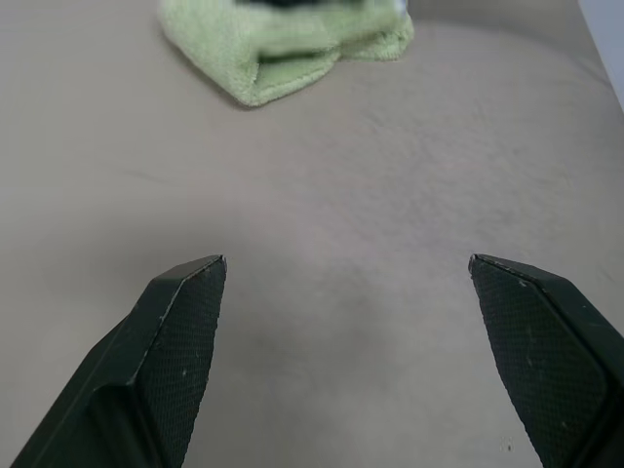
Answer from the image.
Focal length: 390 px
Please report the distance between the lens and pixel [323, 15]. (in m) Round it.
0.24

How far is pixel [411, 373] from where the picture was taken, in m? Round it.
0.16

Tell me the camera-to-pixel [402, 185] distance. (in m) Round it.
0.22

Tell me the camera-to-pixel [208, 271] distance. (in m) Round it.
0.09

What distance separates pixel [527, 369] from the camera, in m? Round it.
0.08

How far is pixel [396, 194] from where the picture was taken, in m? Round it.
0.22

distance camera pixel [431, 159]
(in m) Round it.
0.24

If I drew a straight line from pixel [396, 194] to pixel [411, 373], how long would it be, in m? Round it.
0.10

